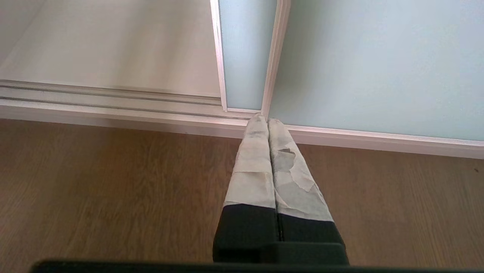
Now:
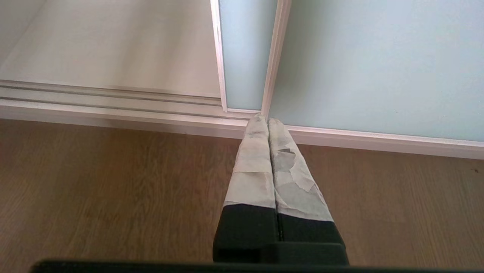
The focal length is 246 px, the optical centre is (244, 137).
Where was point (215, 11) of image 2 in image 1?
[215, 11]
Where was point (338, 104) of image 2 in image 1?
[338, 103]
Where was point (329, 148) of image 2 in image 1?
[329, 148]
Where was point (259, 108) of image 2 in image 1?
[259, 108]
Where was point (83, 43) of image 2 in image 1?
[83, 43]
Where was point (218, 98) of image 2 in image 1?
[218, 98]
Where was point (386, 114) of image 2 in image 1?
[386, 114]
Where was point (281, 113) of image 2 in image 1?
[281, 113]
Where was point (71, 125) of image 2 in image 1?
[72, 125]
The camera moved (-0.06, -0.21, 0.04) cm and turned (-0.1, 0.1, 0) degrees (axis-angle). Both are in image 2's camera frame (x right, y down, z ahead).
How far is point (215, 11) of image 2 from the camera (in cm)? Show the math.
In image 1: (215, 11)
Lens distortion: small
Corrected for the turn = (215, 11) rotated by (0.1, -0.1, 0) degrees = (215, 10)
Shift in y = 10 - 11 = -1 px, too small to triangulate
Estimated depth ≈ 43.6 cm
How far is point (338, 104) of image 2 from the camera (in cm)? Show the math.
In image 1: (338, 103)
Lens distortion: small
Corrected for the turn = (338, 103) rotated by (0.1, -0.1, 0) degrees = (338, 103)
Shift in y = 103 - 104 = -1 px, too small to triangulate
Estimated depth ≈ 60.8 cm
